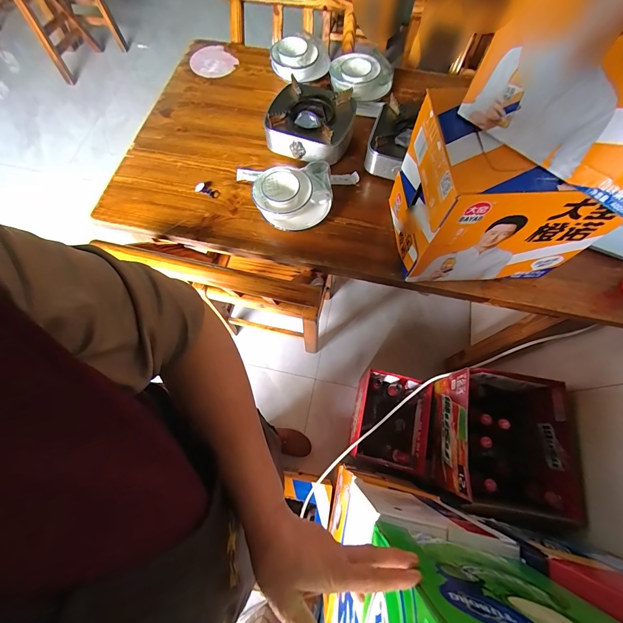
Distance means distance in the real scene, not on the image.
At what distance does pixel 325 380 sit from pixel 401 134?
93.7cm

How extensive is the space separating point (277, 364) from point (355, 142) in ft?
3.024

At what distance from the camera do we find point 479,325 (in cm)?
121.5

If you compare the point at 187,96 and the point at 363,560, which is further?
the point at 187,96

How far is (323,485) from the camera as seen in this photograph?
0.918m

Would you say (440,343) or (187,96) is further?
(440,343)

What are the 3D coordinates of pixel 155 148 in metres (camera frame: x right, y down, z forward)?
(-0.375, -0.391, 0.735)

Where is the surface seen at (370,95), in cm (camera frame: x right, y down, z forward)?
(15.1, -54.9, 77.7)

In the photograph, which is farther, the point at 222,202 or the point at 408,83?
the point at 408,83

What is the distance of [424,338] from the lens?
140.4cm

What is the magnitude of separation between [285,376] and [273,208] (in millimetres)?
805

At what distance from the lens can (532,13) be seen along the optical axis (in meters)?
0.311

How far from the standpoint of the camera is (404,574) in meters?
0.277

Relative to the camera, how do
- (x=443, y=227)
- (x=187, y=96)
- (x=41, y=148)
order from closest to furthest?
(x=443, y=227), (x=187, y=96), (x=41, y=148)

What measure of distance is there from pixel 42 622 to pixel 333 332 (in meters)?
1.222

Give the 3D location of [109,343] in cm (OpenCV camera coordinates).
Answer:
(-12.7, 2.0, 19.2)

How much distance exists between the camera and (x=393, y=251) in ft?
2.064

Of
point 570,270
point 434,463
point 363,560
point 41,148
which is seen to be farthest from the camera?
point 41,148

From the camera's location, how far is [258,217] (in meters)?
0.661

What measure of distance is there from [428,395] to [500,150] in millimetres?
783

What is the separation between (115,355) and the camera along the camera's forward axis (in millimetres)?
204

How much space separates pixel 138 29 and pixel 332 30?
1.267 meters

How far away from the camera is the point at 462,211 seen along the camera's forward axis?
0.415m
